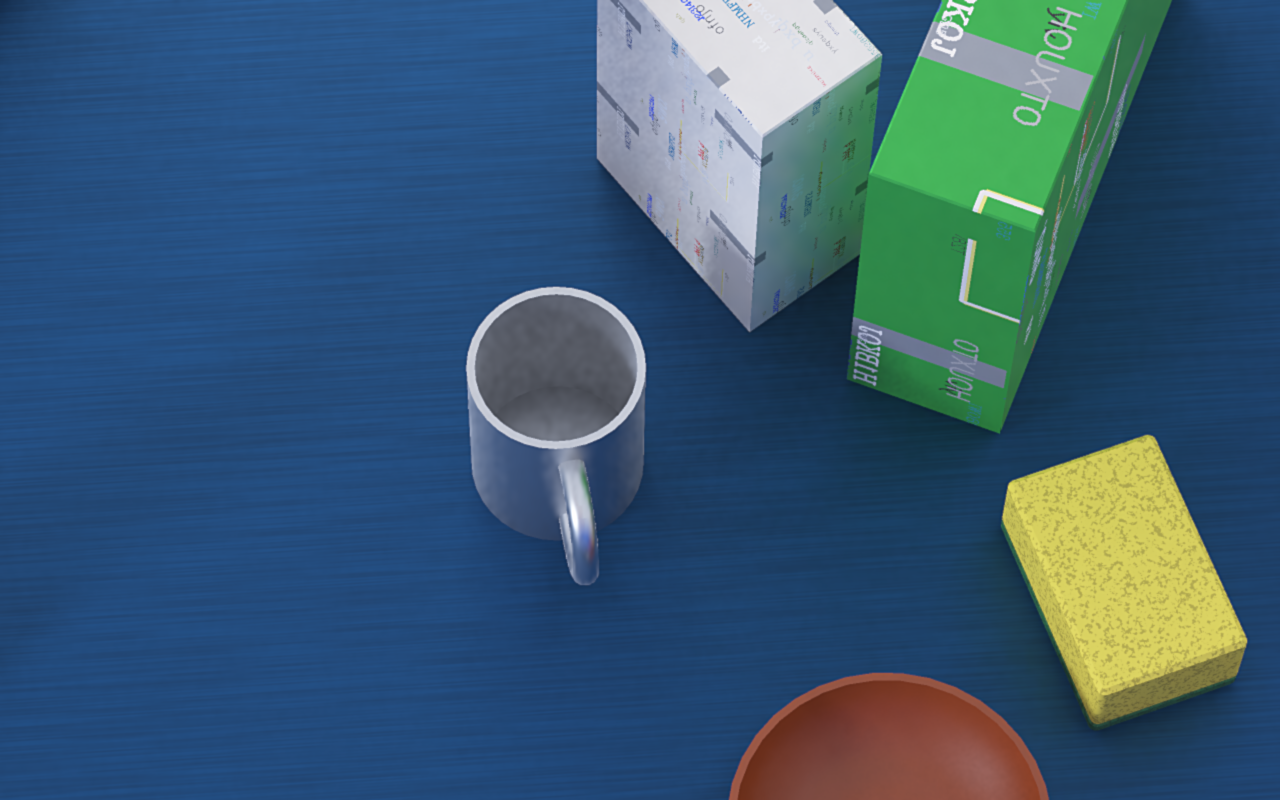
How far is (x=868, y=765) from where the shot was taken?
6.166 feet

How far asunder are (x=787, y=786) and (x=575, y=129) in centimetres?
29.7

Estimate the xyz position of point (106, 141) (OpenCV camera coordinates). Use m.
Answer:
(-0.214, -0.104, 1.995)

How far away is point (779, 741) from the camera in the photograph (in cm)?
186.5

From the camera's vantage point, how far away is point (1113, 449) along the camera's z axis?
189.8 cm

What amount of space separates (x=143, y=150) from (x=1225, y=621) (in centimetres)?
47.4

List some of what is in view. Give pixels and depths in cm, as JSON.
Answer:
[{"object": "mug", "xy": [557, 418], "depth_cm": 194.0}, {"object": "box", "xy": [741, 136], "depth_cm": 183.1}]

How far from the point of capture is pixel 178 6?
2.021 m

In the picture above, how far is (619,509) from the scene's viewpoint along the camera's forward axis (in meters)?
1.921

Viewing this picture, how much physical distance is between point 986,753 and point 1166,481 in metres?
0.126

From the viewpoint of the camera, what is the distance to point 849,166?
1893 mm

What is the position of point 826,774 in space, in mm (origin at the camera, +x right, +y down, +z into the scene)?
(70, 141, 1876)

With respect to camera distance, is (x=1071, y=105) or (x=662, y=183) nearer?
(x=1071, y=105)

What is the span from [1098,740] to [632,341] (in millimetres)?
234

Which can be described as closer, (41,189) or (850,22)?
(850,22)

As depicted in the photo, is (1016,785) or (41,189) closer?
(1016,785)

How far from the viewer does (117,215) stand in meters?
1.981

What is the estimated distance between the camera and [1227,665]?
1.878m
